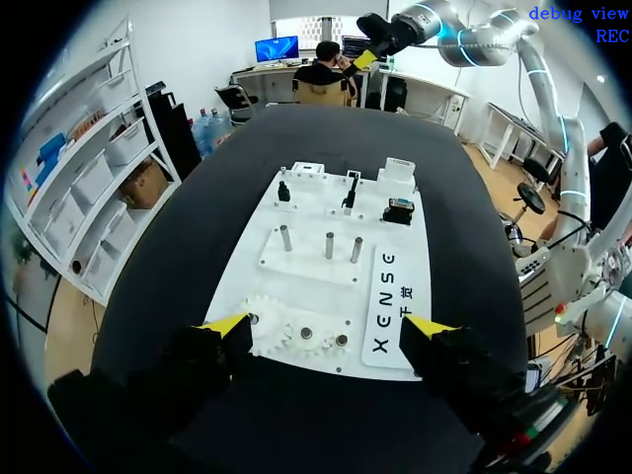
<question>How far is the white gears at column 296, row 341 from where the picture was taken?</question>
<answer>It's 18.7cm away.</answer>
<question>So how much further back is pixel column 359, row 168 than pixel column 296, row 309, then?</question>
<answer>17.1cm farther.</answer>
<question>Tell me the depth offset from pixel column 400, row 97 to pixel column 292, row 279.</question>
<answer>My estimate is -174.3cm.</answer>
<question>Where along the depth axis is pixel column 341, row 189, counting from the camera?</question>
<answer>That's 33.4cm.</answer>
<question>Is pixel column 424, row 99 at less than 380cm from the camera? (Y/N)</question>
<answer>Y.</answer>
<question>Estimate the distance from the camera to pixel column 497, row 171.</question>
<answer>Roughly 179.1cm.</answer>
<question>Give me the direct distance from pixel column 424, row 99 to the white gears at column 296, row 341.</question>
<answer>Somewhere around 290.4cm.</answer>
